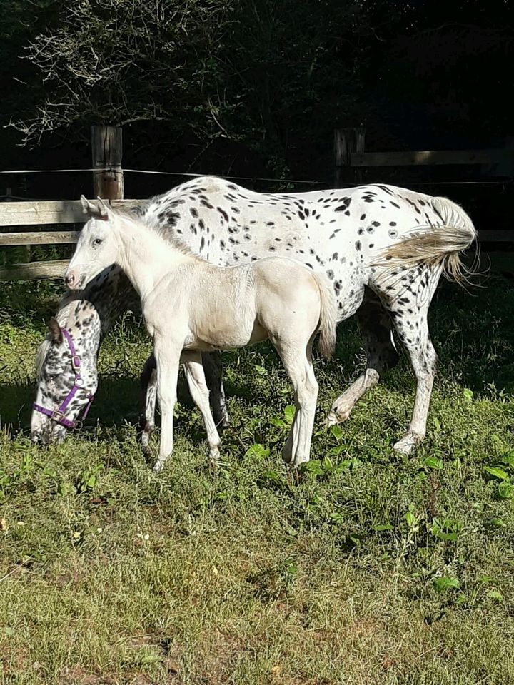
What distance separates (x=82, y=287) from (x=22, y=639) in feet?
7.09

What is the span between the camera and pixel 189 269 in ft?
16.1

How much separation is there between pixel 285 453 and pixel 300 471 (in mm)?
257

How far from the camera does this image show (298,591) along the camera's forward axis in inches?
149

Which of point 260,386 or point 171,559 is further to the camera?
point 260,386

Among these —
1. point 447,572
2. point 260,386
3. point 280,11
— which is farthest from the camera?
point 280,11

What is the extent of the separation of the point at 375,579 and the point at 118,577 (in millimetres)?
1222

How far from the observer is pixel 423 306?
5.86m

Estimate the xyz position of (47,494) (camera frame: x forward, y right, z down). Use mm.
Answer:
(4684, -1206, 873)

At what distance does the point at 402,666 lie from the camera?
10.8ft

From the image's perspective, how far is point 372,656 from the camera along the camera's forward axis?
3.34 meters

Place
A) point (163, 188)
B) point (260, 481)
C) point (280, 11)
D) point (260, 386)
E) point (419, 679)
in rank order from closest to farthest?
point (419, 679)
point (260, 481)
point (260, 386)
point (280, 11)
point (163, 188)

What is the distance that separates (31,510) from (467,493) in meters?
2.46

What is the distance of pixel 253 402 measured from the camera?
638 centimetres

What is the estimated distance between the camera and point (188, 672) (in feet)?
10.6

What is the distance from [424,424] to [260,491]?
1595 mm

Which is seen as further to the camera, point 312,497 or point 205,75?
point 205,75

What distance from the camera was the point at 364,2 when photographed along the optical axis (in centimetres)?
1323

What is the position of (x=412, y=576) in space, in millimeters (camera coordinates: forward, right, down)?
(3855, 739, 1111)

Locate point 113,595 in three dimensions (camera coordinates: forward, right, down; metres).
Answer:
(3.72, -0.66, 1.16)

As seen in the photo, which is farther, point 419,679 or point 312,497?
point 312,497

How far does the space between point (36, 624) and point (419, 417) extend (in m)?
3.08

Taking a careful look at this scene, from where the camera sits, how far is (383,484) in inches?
185
